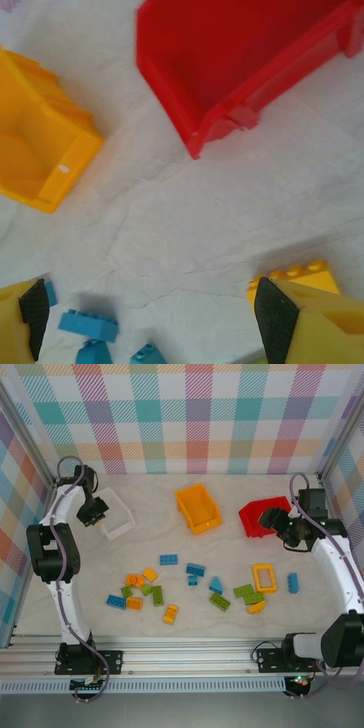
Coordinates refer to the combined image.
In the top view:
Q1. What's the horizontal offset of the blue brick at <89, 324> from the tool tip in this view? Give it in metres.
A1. 0.065 m left

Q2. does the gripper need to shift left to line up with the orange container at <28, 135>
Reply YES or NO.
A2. YES

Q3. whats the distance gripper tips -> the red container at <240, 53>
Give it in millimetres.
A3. approximately 253 mm

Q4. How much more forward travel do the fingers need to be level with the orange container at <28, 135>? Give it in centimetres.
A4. approximately 34.5 cm

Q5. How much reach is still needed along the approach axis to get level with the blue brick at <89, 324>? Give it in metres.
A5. approximately 0.157 m

